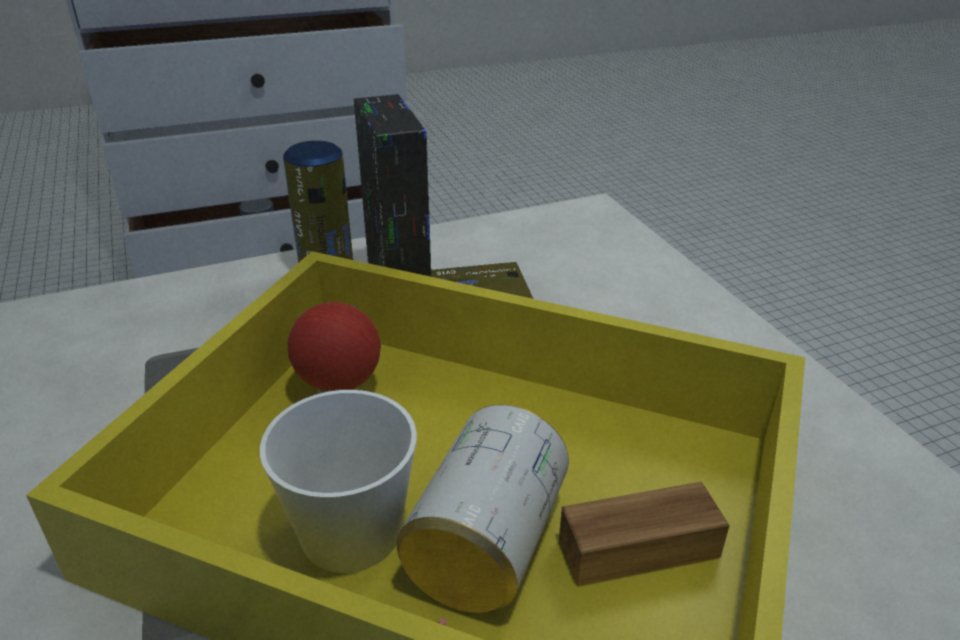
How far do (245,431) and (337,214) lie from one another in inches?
8.98

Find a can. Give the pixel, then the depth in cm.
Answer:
(318, 199), 70.0 cm

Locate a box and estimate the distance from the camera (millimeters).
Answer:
[394, 184], 612 millimeters

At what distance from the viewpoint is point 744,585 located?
0.475 m

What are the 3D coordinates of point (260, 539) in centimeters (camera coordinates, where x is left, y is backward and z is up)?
(14.1, -50.2, -14.1)

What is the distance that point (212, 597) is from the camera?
41.7 centimetres

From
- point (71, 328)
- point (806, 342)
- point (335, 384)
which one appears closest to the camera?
point (335, 384)

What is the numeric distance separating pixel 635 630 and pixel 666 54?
12.270ft

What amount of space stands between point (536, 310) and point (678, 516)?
0.191 meters

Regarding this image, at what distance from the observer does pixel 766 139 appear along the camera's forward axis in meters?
2.875

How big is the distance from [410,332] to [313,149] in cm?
19.2

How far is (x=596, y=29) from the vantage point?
12.198 ft

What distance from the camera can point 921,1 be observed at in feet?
14.037

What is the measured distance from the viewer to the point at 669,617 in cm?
45.6

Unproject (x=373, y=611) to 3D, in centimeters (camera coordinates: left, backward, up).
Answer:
(5.1, -37.6, -14.1)

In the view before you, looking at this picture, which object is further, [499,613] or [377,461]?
[377,461]

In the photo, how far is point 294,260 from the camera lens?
803 millimetres

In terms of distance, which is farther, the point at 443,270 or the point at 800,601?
the point at 443,270

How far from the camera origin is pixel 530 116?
10.048 feet
